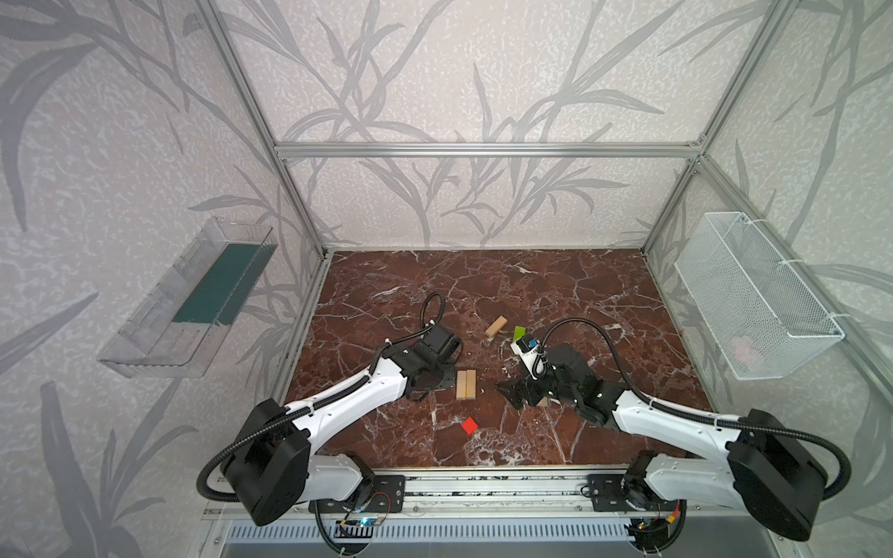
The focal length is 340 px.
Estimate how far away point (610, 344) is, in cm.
67.7
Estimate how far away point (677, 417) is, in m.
0.513
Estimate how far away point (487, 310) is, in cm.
107.7
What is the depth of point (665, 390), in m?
0.909
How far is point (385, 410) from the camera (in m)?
0.876
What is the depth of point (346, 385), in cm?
50.9
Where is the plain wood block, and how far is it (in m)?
(461, 377), 0.917 m
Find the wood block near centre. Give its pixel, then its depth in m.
(470, 376), 0.923 m
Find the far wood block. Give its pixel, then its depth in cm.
(497, 323), 103.3 cm
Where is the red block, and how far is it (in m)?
(469, 425), 0.844 m
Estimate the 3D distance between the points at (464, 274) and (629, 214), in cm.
60.3
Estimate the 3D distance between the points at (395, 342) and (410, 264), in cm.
59.1
